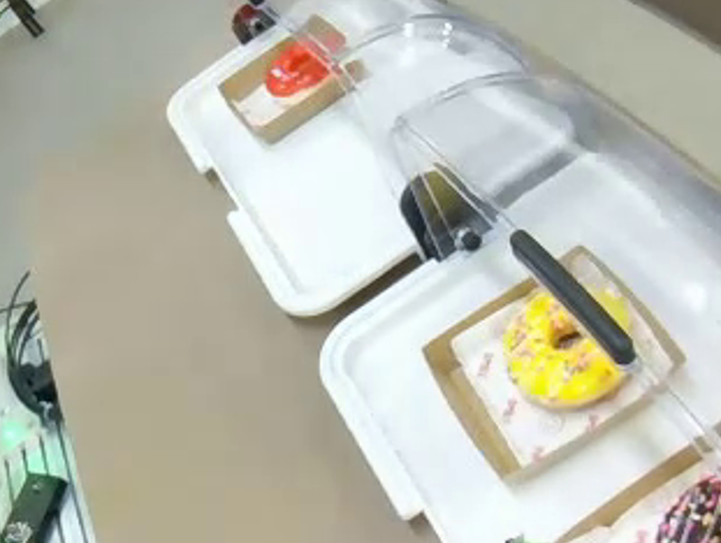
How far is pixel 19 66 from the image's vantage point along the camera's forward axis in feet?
12.69

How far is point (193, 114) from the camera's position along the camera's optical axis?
38.35 inches

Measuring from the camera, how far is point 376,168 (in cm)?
79.3

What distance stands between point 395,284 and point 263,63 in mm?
418

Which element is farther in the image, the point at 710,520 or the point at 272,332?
the point at 272,332

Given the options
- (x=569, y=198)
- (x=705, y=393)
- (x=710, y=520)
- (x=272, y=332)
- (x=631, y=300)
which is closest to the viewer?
(x=710, y=520)

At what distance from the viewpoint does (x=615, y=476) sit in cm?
51.9

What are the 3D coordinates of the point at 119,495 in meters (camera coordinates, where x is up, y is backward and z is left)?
(-0.193, -0.686, 0.206)

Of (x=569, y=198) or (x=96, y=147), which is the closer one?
(x=569, y=198)

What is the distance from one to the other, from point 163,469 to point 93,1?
3.79 m

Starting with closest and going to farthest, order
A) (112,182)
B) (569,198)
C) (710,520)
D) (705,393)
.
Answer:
(710,520) < (705,393) < (569,198) < (112,182)

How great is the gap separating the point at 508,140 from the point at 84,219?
1.768 feet

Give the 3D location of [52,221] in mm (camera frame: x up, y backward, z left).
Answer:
(68, -1007, 385)

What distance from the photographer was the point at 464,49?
0.64m

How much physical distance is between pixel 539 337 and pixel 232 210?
397mm

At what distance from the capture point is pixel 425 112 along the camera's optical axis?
59.4cm

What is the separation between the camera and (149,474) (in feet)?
2.25

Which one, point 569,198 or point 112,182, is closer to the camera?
point 569,198

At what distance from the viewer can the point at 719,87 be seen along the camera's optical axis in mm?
1956

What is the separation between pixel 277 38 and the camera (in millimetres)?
977

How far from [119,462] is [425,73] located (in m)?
0.42

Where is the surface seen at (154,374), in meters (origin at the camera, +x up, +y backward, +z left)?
(-0.095, -0.761, 0.191)

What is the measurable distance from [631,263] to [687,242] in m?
0.05
